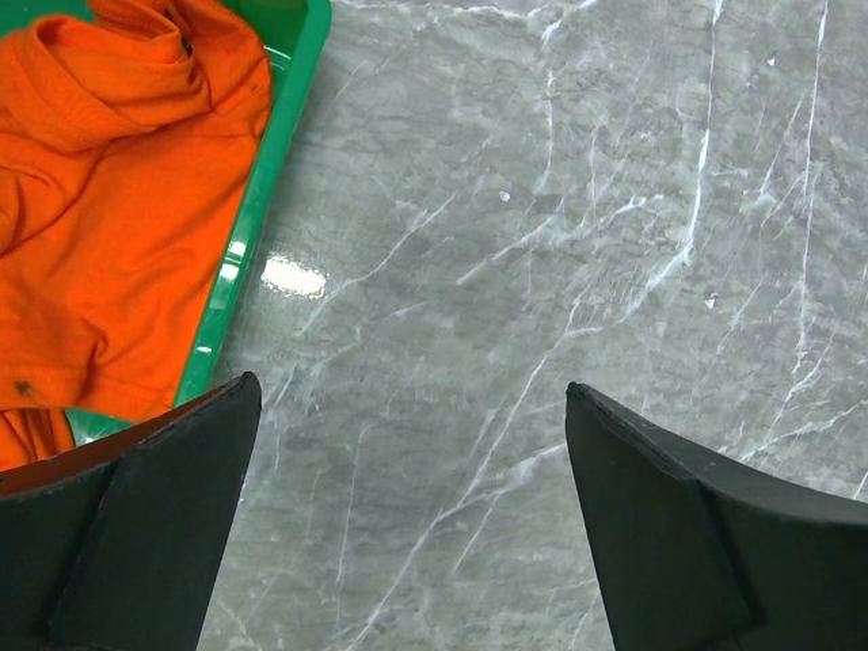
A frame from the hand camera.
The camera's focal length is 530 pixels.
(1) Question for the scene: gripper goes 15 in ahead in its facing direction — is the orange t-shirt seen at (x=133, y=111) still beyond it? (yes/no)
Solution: no
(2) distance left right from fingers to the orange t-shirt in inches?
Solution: 5.6 left
